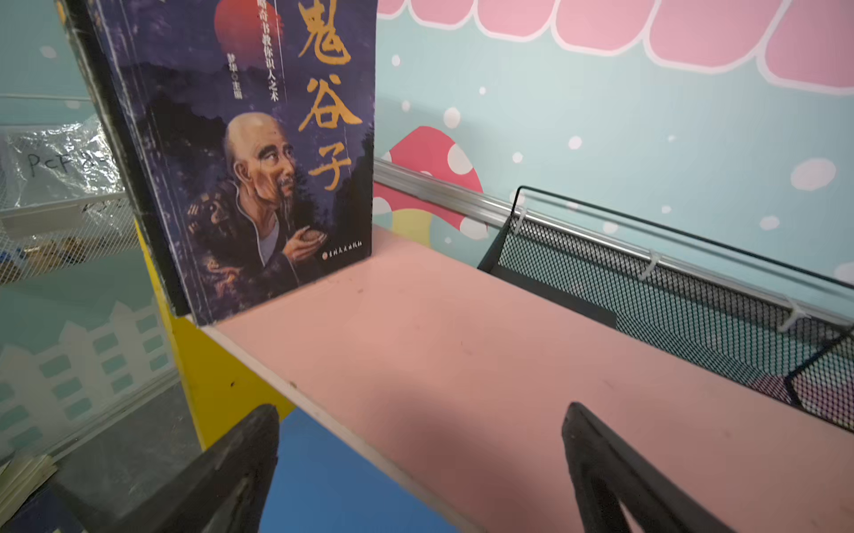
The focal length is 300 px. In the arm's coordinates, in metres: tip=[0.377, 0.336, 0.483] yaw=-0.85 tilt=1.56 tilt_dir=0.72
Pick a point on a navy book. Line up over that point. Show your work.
Navy book: at (238, 84)
Where the gripper would land: (387, 532)
Offset right in the picture: about -0.120 m
Offset up in the picture: about 0.142 m
Picture right, in the arm's axes = (cos(yaw), sin(yaw)) = (cos(-0.85), sin(-0.85)) = (0.660, -0.751)
Picture up, in the arm's axes = (-sin(yaw), cos(yaw)) = (0.751, 0.660)
Move = offset right * picture right + offset up * picture up = -0.120 * (0.660, -0.751) + 0.142 * (0.751, 0.660) = (0.027, 0.184) m
New position = tip + move = (0.377, 0.336) + (0.027, 0.184) = (0.404, 0.520) m
Distance to move = sqrt(0.027^2 + 0.184^2) = 0.186 m
Lined up already (within 0.02 m)? 0.186 >= 0.02, so no
